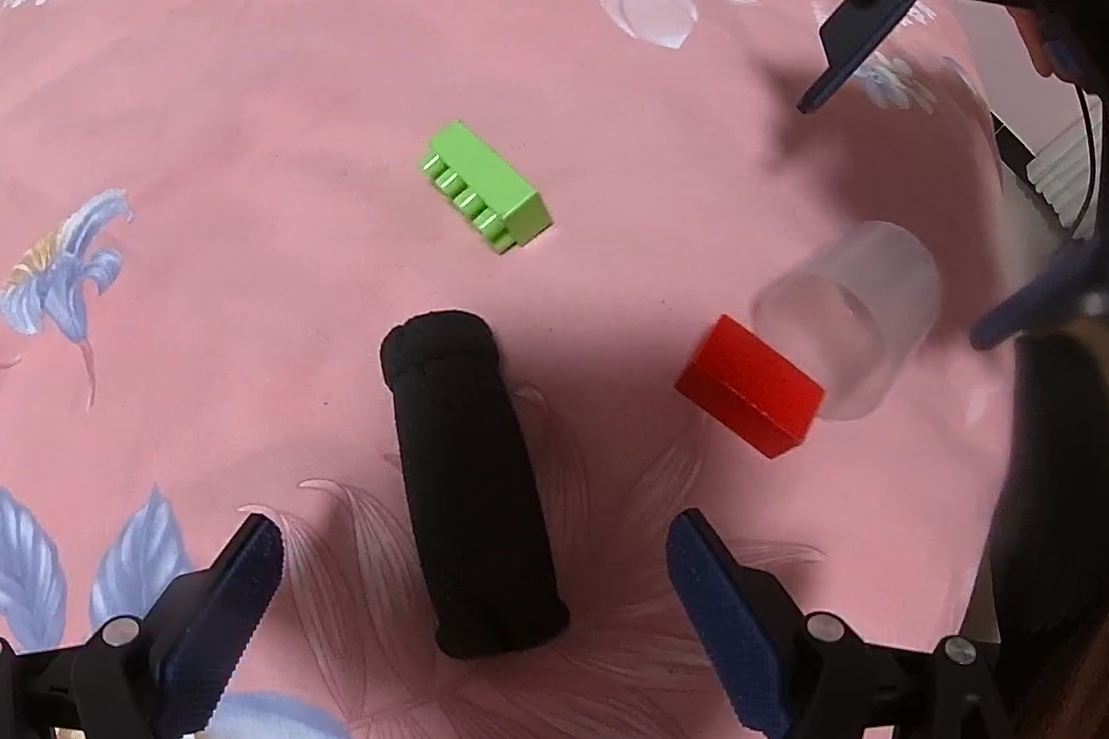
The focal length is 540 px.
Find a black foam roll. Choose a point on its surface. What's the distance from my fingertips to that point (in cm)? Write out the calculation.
Where the fingertips would meet: at (477, 517), depth ≈ 13.1 cm
Black foam roll: at (474, 488), depth ≈ 12.1 cm
Forward = object depth - fingertip depth = 12.1 - 13.1 = -1.0 cm
Right of the fingertips ≈ -0.1 cm
Down from the fingertips ≈ -0.9 cm
Straight-line distance = sqrt(forward^2 + right^2 + down^2) = sqrt((-1.0)^2 + (-0.1)^2 + (-0.9)^2) = 1.3 cm
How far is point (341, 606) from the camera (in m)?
0.135
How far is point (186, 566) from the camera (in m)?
0.138
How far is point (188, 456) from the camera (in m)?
0.148
